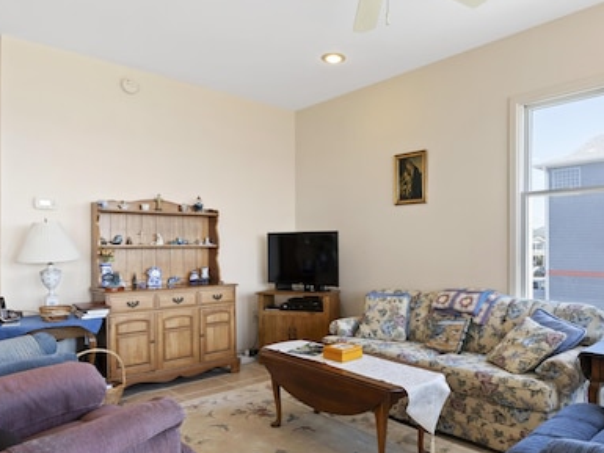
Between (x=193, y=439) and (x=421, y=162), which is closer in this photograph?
(x=193, y=439)

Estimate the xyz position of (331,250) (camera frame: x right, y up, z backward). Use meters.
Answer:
(0.33, -0.25, -4.59)

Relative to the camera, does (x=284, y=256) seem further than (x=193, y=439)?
Yes

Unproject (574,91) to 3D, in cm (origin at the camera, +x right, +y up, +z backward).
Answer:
(194, 96, -302)

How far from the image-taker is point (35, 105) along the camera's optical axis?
3927 mm

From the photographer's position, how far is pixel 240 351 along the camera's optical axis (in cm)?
497

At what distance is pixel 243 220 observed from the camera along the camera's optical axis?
16.7 ft

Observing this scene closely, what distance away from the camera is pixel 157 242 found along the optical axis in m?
4.45

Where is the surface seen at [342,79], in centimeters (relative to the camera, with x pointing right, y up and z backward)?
(43, 144, -446)

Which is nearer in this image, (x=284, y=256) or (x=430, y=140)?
(x=430, y=140)

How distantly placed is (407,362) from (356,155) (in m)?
2.44

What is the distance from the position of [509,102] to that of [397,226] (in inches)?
58.1

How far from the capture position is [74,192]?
4.11 metres

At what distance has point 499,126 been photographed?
3463 millimetres

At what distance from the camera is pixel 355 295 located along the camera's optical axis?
15.4 ft

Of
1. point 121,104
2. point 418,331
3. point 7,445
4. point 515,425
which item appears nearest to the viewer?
point 7,445

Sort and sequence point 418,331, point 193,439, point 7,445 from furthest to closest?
point 418,331, point 193,439, point 7,445

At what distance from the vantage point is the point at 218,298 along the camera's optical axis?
14.4 feet

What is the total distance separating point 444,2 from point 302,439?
118 inches

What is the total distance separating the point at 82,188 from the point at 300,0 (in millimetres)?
2464

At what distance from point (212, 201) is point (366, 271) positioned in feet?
5.83

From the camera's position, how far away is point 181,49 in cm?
390

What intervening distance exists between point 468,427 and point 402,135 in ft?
8.73
